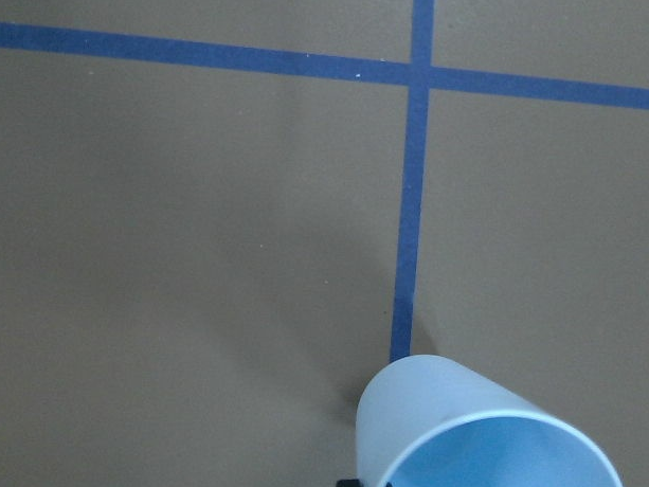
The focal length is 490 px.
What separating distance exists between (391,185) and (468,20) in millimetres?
84

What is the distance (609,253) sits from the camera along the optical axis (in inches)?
9.72

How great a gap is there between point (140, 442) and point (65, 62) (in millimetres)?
166

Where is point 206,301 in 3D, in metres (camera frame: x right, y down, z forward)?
(-0.052, 0.026, 0.220)

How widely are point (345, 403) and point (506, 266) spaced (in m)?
0.102

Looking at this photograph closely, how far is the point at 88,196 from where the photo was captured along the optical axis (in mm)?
209

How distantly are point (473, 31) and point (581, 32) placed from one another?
55 millimetres

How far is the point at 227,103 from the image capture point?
0.214m

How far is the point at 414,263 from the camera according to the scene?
232 mm

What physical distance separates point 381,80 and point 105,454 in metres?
0.208

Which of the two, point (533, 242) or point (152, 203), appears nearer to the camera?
point (152, 203)

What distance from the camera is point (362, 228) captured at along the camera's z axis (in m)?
0.227

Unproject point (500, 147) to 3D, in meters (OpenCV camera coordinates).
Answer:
(0.084, -0.046, 0.233)

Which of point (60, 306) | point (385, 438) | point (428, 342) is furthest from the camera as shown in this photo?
point (428, 342)

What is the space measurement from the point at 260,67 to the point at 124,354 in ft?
0.457

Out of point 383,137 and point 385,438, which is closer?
point 385,438

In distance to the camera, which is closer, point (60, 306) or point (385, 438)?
point (385, 438)

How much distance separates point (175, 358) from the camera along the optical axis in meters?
0.220

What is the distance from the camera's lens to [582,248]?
0.802 feet

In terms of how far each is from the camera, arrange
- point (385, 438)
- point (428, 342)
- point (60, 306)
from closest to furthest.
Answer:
point (385, 438) → point (60, 306) → point (428, 342)

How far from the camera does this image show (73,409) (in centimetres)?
21.5

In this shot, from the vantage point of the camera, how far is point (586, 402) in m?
0.252

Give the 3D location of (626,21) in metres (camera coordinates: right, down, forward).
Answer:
(0.147, -0.108, 0.237)
